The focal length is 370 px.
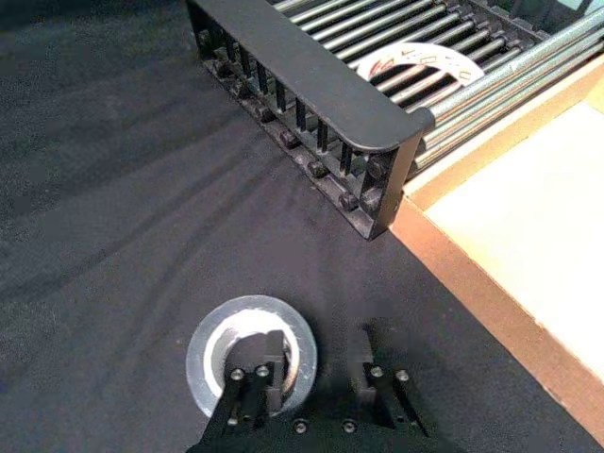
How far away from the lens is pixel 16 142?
27.4cm

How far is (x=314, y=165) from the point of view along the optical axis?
0.236m

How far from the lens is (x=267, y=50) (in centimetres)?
18.2

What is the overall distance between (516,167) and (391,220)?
0.342ft

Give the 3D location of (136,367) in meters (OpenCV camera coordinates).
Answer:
(-0.086, 0.070, 0.190)

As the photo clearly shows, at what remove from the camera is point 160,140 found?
27.2 cm

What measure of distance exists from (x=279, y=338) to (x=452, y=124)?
0.136m

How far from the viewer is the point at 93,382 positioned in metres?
0.186

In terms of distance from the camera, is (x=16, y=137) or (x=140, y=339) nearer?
(x=140, y=339)

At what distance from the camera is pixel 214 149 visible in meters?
0.266

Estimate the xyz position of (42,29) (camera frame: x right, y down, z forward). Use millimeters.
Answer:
(-246, -191, 347)

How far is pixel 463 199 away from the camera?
0.236 m

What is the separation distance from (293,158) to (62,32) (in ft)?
0.900

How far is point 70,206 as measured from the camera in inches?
9.56

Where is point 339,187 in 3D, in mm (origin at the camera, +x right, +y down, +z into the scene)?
(22, -29, 237)

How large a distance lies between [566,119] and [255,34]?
0.766ft

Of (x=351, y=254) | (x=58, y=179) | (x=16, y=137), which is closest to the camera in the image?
(x=351, y=254)

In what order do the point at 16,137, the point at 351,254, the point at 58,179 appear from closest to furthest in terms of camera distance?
the point at 351,254
the point at 58,179
the point at 16,137

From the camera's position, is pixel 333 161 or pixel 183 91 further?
pixel 183 91

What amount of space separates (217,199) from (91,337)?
0.107m

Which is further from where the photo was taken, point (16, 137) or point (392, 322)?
point (16, 137)

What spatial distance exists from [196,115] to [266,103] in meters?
0.059

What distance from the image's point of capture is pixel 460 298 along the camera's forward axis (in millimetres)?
201
